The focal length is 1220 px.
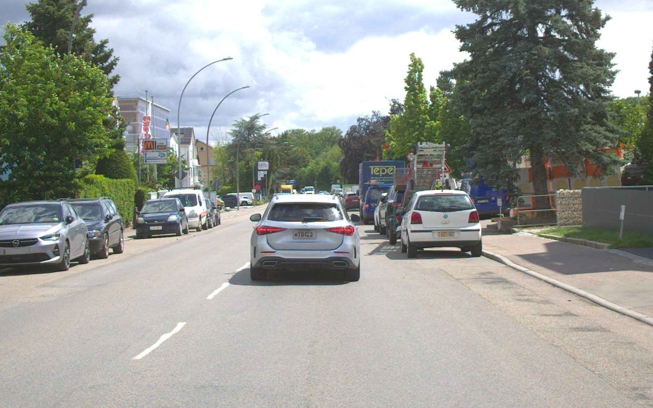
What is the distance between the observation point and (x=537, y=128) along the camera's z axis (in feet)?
146

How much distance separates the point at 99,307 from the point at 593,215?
76.4 feet

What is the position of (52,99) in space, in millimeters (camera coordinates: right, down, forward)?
(-9590, -3628, 42780)

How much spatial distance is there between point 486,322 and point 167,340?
3.85 meters

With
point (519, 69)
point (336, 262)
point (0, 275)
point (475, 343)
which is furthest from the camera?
point (519, 69)

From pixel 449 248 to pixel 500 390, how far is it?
687 inches

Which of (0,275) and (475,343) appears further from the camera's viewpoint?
(0,275)

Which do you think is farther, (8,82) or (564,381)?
(8,82)

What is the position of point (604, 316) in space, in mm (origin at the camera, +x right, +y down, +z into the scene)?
(3409, 1369, 15030)

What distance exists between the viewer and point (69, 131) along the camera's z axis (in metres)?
42.1

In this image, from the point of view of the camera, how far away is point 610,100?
139ft

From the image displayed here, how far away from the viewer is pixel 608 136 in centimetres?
4066

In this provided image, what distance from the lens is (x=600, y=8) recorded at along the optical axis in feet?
135

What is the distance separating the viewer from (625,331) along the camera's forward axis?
13.4m

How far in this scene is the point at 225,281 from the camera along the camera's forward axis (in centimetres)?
2092

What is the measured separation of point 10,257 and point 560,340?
14092 millimetres

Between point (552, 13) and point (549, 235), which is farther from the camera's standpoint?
point (552, 13)

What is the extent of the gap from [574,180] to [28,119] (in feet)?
64.3

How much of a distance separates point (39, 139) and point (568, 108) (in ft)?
59.0

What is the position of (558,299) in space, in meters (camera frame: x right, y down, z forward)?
(3.25, 1.33, 17.18)

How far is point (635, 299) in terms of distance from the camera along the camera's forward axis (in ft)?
53.6

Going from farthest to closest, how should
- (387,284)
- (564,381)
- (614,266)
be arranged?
(614,266), (387,284), (564,381)

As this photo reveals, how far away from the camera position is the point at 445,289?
62.0 ft
